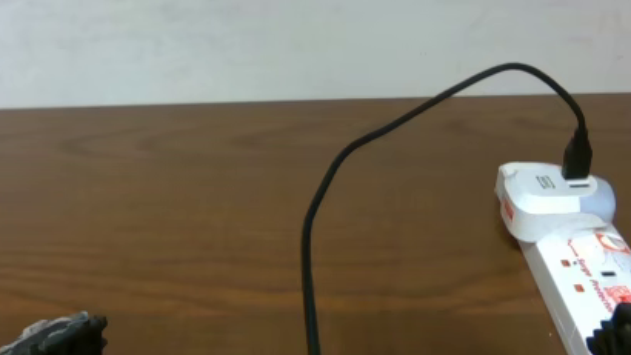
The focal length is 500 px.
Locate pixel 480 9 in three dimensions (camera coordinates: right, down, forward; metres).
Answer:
(0.185, -0.187, 0.547)

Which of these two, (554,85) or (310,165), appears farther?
(554,85)

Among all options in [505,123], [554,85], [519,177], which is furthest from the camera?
[554,85]

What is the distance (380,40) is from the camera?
575mm

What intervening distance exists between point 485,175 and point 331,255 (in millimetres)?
168

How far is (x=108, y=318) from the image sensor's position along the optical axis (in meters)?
0.333

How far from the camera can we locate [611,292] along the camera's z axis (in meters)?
0.281

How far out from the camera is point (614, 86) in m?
0.579

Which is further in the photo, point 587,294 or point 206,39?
point 206,39

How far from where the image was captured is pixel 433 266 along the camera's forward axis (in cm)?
34.7

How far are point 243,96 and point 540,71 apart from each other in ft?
1.180

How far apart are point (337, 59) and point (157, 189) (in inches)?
10.28

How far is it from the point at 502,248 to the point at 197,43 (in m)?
0.421

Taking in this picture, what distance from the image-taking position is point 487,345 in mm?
288

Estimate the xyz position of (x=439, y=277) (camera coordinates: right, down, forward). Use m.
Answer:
(0.085, 0.069, 0.338)

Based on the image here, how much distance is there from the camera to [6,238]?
16.62 inches

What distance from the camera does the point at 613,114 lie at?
0.538 m

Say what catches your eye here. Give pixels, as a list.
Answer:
- cable [310,303]
